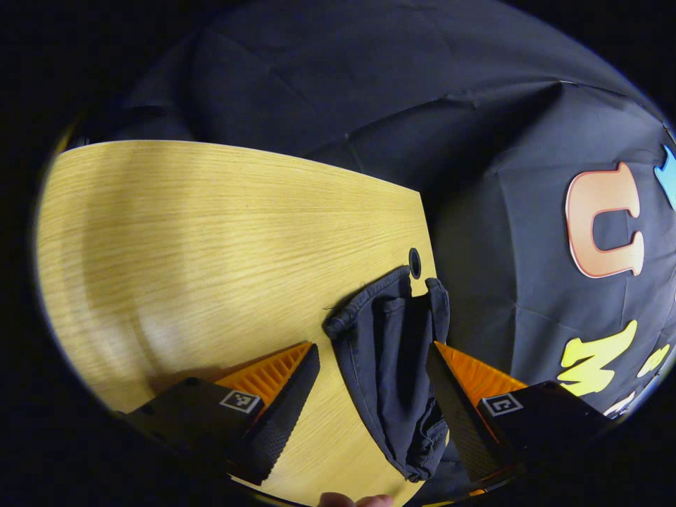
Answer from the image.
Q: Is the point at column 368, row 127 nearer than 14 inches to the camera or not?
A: no
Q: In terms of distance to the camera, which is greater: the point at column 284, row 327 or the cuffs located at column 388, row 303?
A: the cuffs located at column 388, row 303
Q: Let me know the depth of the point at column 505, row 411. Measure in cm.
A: approx. 4.3 centimeters
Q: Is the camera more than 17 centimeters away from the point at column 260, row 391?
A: no
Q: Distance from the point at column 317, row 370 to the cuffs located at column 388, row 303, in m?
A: approx. 0.104 meters
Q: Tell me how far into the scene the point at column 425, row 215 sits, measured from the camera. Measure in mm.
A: approx. 466 millimeters
